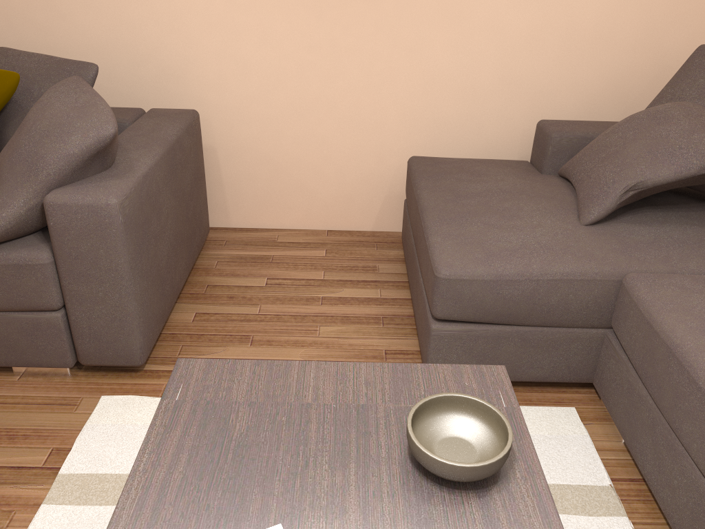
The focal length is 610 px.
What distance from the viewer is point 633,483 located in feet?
6.52

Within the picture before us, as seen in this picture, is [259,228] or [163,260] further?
[259,228]

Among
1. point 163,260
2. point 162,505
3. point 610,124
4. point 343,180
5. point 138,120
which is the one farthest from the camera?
point 343,180

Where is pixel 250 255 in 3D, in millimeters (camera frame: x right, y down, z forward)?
(-556, -51, 3343)

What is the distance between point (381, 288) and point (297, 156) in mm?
943

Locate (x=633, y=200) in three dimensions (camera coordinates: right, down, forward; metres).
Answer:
(1.11, -0.25, 2.41)

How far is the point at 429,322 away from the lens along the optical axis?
89.4 inches

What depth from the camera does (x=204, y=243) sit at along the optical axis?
3.45 m

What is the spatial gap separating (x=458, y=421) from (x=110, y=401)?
1.44 meters

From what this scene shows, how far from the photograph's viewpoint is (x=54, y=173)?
205 cm

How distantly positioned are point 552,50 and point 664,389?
6.66 ft

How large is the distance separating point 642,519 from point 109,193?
2.00 m

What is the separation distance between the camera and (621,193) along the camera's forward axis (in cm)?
229

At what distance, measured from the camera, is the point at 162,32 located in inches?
124

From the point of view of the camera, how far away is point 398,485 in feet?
4.05

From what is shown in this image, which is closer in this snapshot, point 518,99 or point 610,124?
point 610,124

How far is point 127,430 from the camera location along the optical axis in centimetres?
212

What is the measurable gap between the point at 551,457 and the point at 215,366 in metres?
1.21

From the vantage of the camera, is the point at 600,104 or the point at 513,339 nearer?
the point at 513,339

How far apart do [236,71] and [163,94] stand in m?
0.42

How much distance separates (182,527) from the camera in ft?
3.72

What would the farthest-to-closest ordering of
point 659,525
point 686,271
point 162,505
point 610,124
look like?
point 610,124
point 686,271
point 659,525
point 162,505

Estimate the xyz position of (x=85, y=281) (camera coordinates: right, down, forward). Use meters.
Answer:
(-0.95, 0.06, 2.16)
